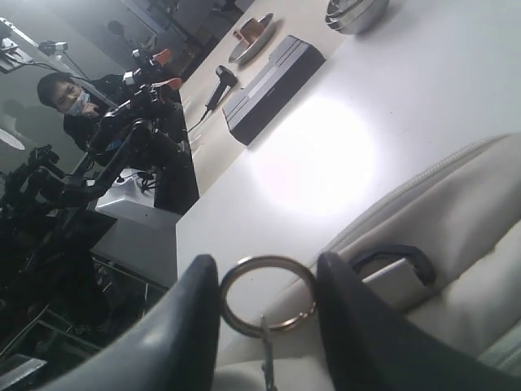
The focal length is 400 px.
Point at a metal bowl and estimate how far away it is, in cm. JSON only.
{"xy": [353, 12], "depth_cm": 80.3}
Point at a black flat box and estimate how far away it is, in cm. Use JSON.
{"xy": [272, 85], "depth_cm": 94.3}
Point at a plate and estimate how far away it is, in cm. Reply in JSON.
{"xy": [242, 54], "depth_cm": 157.8}
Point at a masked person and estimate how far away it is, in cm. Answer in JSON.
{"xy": [70, 94], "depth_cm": 241.1}
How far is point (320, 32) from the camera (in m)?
1.09
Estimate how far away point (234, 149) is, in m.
1.02
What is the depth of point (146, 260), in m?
1.54
